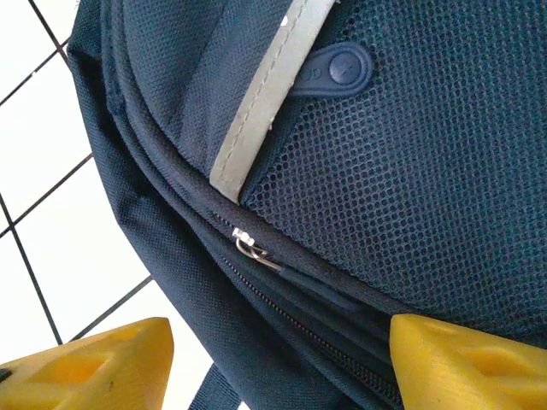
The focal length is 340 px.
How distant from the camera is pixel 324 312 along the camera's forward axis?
4.07 inches

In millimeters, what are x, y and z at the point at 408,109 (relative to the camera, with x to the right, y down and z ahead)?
(35, -25, 86)

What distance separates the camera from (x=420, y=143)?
87 millimetres

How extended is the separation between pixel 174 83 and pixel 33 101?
23.0cm

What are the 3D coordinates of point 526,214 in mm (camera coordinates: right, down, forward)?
(66, 2, 88)

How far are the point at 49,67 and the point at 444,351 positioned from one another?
0.319 meters

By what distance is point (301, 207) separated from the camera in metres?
0.092

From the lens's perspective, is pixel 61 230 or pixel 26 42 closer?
pixel 61 230

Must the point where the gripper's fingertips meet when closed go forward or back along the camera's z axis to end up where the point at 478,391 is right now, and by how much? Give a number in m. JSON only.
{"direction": "back", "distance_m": 0.037}

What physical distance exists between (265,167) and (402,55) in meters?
0.045

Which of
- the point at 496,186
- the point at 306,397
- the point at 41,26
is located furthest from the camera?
the point at 41,26

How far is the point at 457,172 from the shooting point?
0.089 metres

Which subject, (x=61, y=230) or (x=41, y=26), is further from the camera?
(x=41, y=26)

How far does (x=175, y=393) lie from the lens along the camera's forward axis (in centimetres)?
18.5

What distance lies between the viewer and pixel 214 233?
0.105 meters

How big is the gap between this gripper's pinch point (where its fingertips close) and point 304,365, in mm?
32

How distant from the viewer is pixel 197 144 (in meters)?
0.095

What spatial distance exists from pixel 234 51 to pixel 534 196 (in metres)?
0.087

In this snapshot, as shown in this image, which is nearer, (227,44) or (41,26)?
(227,44)

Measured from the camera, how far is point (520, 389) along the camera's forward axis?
2.24 inches

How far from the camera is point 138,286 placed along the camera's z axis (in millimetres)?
204

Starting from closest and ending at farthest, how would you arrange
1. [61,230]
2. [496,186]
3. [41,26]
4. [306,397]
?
[496,186], [306,397], [61,230], [41,26]

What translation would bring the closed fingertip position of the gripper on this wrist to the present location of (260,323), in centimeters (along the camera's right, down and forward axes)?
(-0.7, 0.6, 2.7)

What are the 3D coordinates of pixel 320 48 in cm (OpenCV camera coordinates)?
(1.2, -4.0, 8.4)

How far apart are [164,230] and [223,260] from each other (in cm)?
2.6

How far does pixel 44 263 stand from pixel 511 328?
26.0 cm

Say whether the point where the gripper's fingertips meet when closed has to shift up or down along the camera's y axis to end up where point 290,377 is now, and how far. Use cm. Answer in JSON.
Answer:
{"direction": "down", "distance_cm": 2.4}
